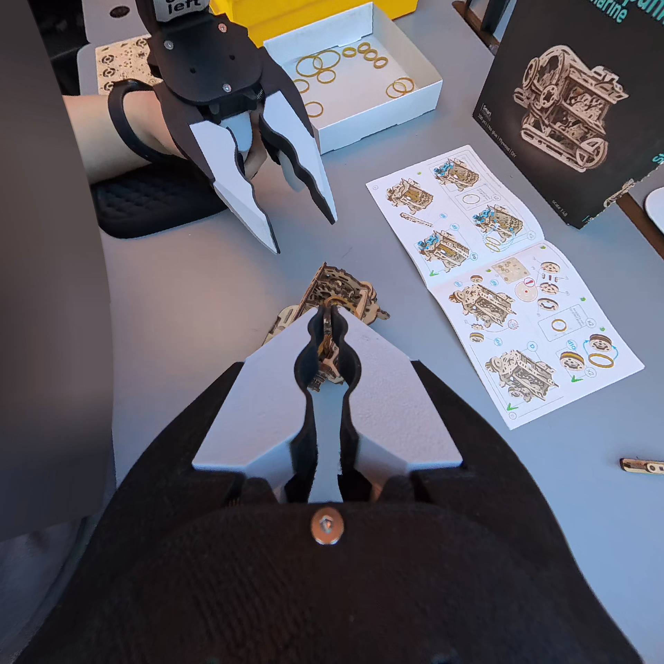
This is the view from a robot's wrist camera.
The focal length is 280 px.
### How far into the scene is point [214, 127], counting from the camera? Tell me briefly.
The picture puts point [214, 127] at a depth of 19.9 cm.

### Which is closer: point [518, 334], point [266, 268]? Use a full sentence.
Comparing how far point [518, 334] and point [266, 268] are from the camera, the nearer is point [518, 334].

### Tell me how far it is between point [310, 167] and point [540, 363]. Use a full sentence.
The actual distance between point [310, 167] and point [540, 363] is close to 27.1 cm.

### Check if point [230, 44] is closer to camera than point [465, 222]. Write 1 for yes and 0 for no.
1

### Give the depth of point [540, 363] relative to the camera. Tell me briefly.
The distance from the camera to point [540, 363] is 26.4 cm.

